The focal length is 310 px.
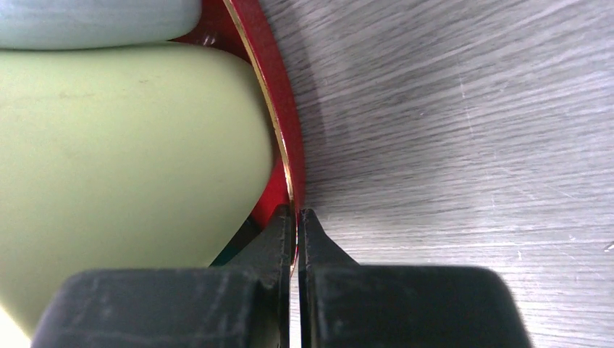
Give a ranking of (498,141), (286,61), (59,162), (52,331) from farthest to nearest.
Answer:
(286,61)
(498,141)
(59,162)
(52,331)

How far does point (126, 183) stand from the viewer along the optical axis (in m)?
0.087

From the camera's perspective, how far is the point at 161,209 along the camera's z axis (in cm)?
9.4

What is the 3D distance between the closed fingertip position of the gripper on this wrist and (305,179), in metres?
0.019

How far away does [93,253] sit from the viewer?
82 millimetres

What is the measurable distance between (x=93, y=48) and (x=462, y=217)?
0.138 m

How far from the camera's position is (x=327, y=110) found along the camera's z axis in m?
0.122

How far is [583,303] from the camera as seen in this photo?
0.112 meters

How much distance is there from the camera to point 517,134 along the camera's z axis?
96 mm

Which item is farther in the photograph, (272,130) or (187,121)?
(272,130)

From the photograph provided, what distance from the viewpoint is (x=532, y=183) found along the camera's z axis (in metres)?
0.101

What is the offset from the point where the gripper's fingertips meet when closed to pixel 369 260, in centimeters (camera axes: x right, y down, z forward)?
(3.5, 2.1, 0.0)

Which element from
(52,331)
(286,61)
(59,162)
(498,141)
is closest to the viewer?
(52,331)

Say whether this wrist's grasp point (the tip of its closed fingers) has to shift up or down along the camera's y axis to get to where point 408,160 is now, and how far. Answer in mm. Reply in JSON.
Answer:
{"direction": "up", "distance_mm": 25}

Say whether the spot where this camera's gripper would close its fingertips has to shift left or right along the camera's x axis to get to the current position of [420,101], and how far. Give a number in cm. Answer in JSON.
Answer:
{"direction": "right", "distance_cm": 4.2}

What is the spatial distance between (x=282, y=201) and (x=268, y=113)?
0.045 m

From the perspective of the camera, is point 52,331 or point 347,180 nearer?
point 52,331

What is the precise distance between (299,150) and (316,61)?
1.36 inches

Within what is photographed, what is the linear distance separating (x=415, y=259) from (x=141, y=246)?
0.354 feet

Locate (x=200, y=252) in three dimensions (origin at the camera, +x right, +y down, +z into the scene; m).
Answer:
(-0.035, 0.025, 0.106)

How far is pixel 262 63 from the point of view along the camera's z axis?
10.2 cm

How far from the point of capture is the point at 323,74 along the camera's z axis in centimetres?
11.6

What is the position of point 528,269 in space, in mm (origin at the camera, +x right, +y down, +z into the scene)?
(84, 34, 115)

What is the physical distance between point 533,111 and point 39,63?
14.0 cm

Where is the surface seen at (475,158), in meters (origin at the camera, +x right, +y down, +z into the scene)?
(0.058, -0.007, 0.105)

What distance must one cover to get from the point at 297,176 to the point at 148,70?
0.063 m
